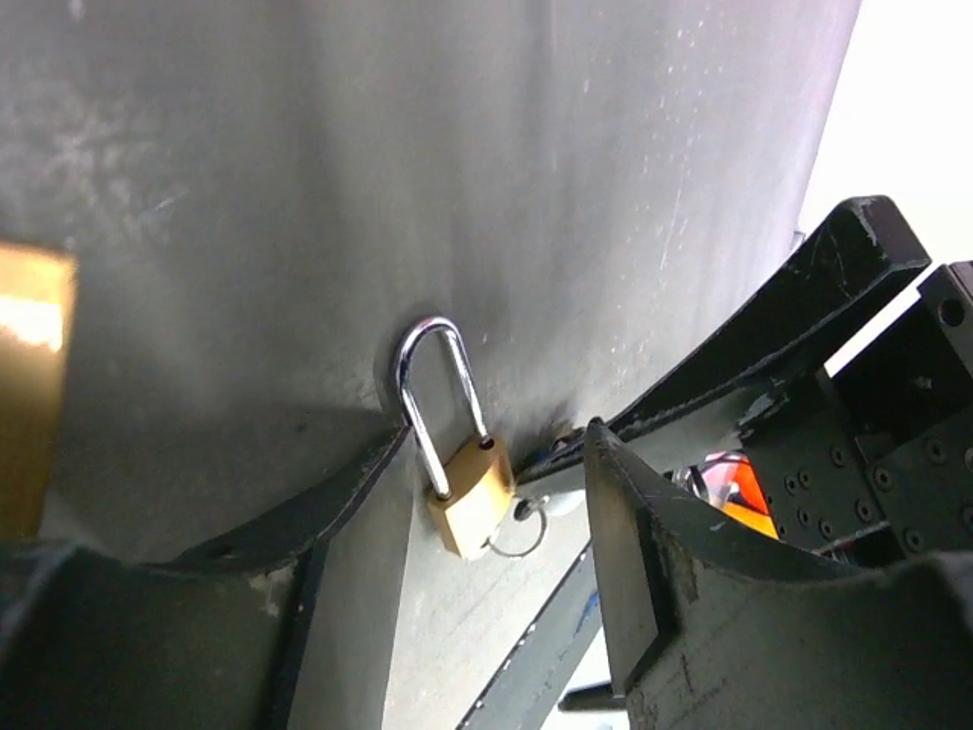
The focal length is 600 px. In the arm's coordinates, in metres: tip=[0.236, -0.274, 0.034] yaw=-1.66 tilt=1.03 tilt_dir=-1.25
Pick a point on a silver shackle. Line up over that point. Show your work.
Silver shackle: at (427, 326)
Going straight down, the gripper lands at: (428, 414)
Offset right in the picture ≈ 0.000 m
Offset up in the picture ≈ 0.027 m
Picture right, in the arm's axes = (cos(yaw), sin(yaw)) = (cos(-1.66), sin(-1.66)) = (-0.089, -0.996)
Picture up, in the arm's axes = (-sin(yaw), cos(yaw)) = (0.996, -0.089)
Move = offset right * picture right + offset up * picture up = 0.000 * (-0.089, -0.996) + 0.027 * (0.996, -0.089) = (0.027, -0.002) m
Target = tip + move = (0.236, -0.274) + (0.027, -0.002) = (0.263, -0.276) m
Distance to move = sqrt(0.027^2 + (-0.002)^2) = 0.027 m
Already lined up (within 0.02 m)? 0.027 >= 0.02, so no
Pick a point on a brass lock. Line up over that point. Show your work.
Brass lock: at (472, 495)
Going straight down, the gripper lands at: (428, 414)
Offset right in the picture ≈ 0.004 m
Offset up in the picture ≈ -0.028 m
Picture right, in the arm's axes = (cos(yaw), sin(yaw)) = (cos(-1.66), sin(-1.66)) = (-0.089, -0.996)
Picture up, in the arm's axes = (-sin(yaw), cos(yaw)) = (0.996, -0.089)
Move = offset right * picture right + offset up * picture up = 0.004 * (-0.089, -0.996) + (-0.028) * (0.996, -0.089) = (-0.028, -0.001) m
Target = tip + move = (0.236, -0.274) + (-0.028, -0.001) = (0.208, -0.275) m
Distance to move = sqrt((-0.028)^2 + (-0.001)^2) = 0.028 m
Already lined up (within 0.02 m)? 0.028 >= 0.02, so no
